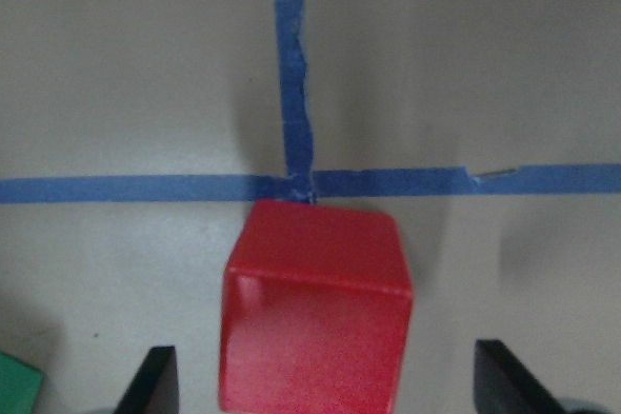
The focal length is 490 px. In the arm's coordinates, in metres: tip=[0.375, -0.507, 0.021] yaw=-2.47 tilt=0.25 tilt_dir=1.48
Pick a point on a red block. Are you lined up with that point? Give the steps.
Red block: at (318, 292)
Spot straight below the gripper: (323, 356)
Error right in the picture ≈ 0.002 m
Error up in the picture ≈ 0.039 m
Picture right, in the arm's axes = (cos(yaw), sin(yaw)) = (cos(-2.47), sin(-2.47)) = (-0.783, -0.622)
Picture up, in the arm's axes = (-sin(yaw), cos(yaw)) = (0.622, -0.783)
Move = error right * picture right + error up * picture up = 0.002 * (-0.783, -0.622) + 0.039 * (0.622, -0.783) = (0.023, -0.032) m
Target = tip + move = (0.375, -0.507) + (0.023, -0.032) = (0.398, -0.539) m
Length of the move = sqrt(0.023^2 + (-0.032)^2) = 0.039 m
Lined up (within 0.02 m)? 0.039 >= 0.02, so no
